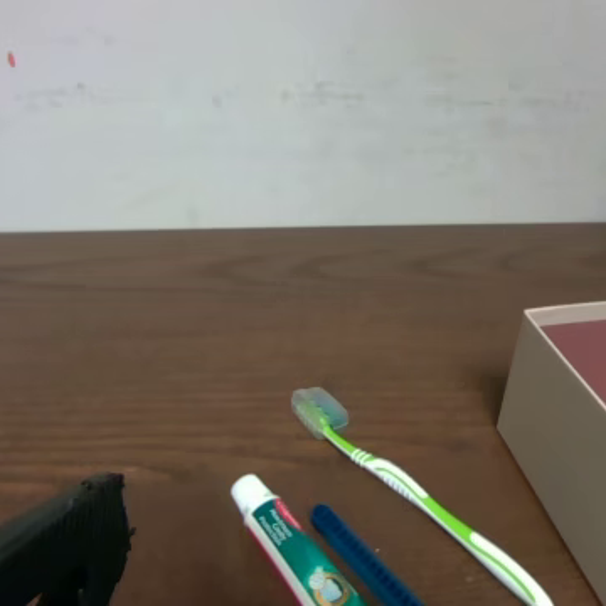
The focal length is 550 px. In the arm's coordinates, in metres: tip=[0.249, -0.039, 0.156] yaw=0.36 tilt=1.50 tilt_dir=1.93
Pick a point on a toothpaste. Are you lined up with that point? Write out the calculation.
Toothpaste: at (315, 574)
Spot straight below the gripper: below the picture
Offset right in the picture ≈ -0.015 m
Offset up in the picture ≈ 0.082 m
Picture right, in the arm's axes = (cos(yaw), sin(yaw)) = (cos(0.36), sin(0.36)) = (0.936, 0.352)
Picture up, in the arm's axes = (-sin(yaw), cos(yaw)) = (-0.352, 0.936)
Move = offset right × picture right + offset up × picture up = -0.015 × (0.936, 0.352) + 0.082 × (-0.352, 0.936) = (-0.043, 0.071) m
Target = tip + move = (0.249, -0.039) + (-0.043, 0.071) = (0.206, 0.032) m
Distance to move = √((-0.043)² + 0.071²) = 0.083 m
Lined up (within 0.02 m)? 0.083 ≥ 0.02, so no
